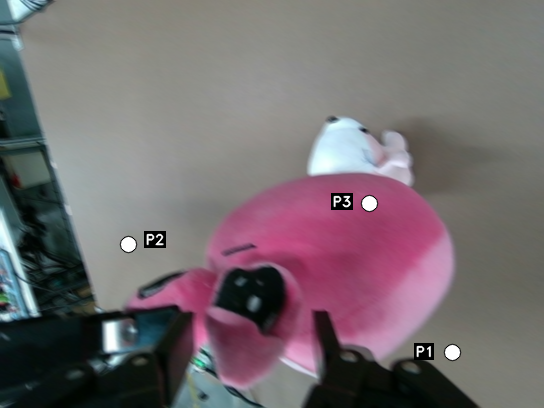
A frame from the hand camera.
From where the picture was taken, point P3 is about 0.206 m away.
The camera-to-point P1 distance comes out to 0.572 m.
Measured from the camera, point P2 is 1.135 m away.
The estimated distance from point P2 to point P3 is 1.095 m.
